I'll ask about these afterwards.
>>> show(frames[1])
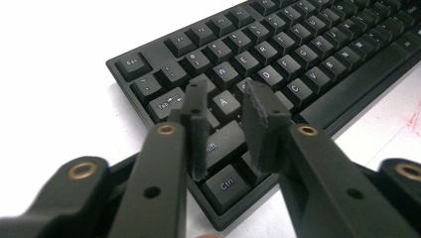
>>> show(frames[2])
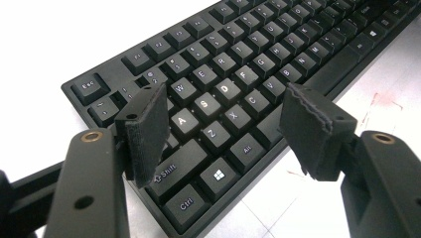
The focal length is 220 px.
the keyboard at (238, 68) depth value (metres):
0.161
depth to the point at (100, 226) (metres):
0.046
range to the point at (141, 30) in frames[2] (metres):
0.192
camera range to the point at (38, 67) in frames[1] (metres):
0.159
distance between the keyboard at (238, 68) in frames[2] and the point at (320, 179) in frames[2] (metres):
0.102
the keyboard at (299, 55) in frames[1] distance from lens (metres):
0.155
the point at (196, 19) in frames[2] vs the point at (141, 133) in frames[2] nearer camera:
point at (141, 133) in frames[2]
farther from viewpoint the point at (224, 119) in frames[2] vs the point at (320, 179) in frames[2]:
point at (224, 119) in frames[2]
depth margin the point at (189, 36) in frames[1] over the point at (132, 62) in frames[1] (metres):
0.021
